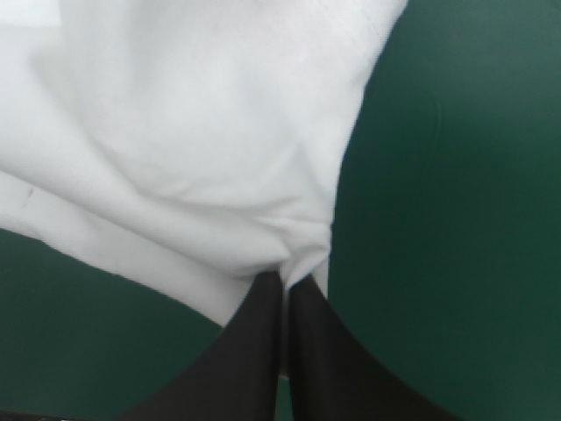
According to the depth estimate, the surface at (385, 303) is 6.1 inches from the camera.
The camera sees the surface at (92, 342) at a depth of 7.7 inches.
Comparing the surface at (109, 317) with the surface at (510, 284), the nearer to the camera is the surface at (510, 284).
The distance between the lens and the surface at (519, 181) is 5.1 inches.
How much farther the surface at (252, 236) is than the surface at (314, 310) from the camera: 1.0 inches.
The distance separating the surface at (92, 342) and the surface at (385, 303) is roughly 5.1 inches.
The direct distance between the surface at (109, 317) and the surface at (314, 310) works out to 4.9 inches.
